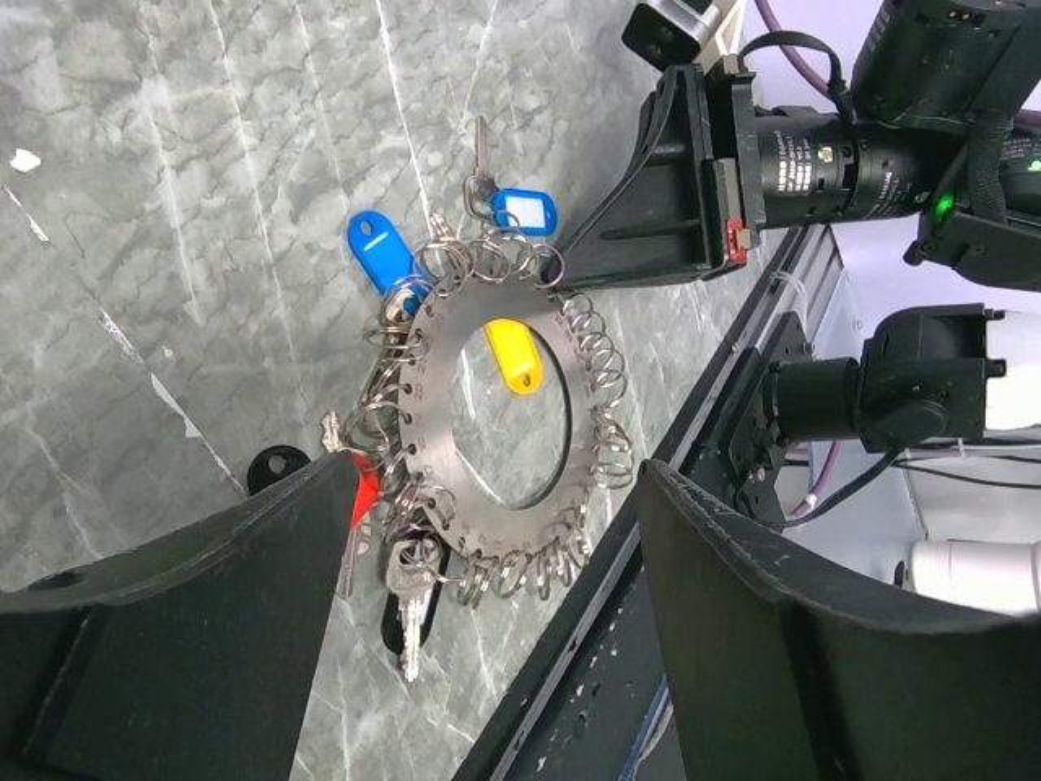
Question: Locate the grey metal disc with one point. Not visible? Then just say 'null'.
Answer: <426, 441>

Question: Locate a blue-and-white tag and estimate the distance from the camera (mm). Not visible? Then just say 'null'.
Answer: <524, 210>, 312 millimeters

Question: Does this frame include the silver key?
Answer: Yes

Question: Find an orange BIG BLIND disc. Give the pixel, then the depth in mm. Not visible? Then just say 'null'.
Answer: null

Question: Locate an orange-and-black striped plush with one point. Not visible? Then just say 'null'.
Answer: null

